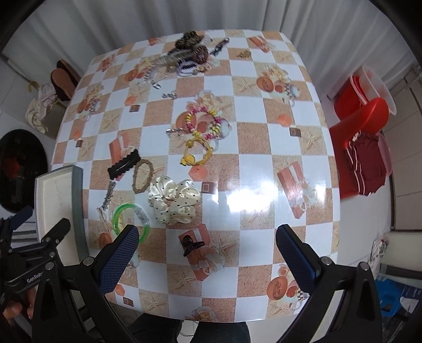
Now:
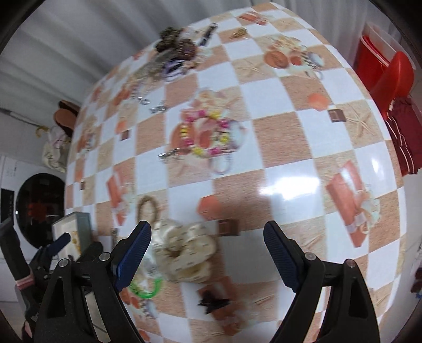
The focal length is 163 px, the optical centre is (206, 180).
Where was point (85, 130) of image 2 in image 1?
[89, 94]
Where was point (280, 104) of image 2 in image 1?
[258, 116]
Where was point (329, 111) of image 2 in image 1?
[290, 128]
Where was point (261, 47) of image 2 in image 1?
[257, 71]
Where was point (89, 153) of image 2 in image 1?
[91, 116]
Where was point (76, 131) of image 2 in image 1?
[77, 94]
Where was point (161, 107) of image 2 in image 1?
[171, 95]
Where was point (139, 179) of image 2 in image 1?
[144, 144]
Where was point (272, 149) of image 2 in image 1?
[246, 143]
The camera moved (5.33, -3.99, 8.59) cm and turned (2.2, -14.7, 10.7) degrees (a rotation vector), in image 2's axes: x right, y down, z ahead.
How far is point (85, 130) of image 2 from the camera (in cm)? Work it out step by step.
Same point in image 1: (89, 94)
Lens distortion: too large to triangulate
Depth ≈ 36.0 cm
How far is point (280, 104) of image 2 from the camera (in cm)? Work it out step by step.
Same point in image 1: (258, 116)
Lens distortion: too large to triangulate
Depth ≈ 18.6 cm
